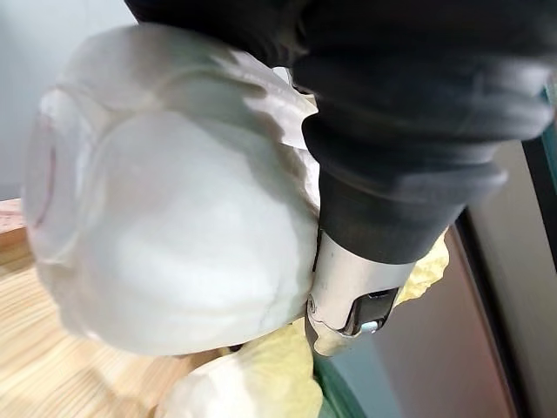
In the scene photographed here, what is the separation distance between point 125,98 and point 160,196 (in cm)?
2.9

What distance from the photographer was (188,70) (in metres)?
0.073

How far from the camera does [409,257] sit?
74 mm

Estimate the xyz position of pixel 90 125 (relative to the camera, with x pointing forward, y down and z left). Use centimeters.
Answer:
(7.1, -2.5, 5.3)

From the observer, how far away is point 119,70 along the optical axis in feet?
0.237

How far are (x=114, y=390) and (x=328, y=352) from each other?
18.2 cm

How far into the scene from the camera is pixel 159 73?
0.072 m

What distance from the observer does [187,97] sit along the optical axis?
73mm

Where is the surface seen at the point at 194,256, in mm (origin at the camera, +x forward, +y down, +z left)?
(70, 11, 24)

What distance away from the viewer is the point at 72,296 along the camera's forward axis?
0.074 metres

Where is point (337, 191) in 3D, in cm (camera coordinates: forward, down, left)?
(6.9, -0.7, -1.3)

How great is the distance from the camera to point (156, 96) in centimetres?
7.2

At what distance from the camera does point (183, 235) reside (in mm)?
69

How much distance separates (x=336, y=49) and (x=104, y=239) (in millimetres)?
71

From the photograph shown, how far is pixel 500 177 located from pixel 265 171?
5.8 centimetres

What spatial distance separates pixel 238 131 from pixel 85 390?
205 mm

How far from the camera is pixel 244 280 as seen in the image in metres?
0.077
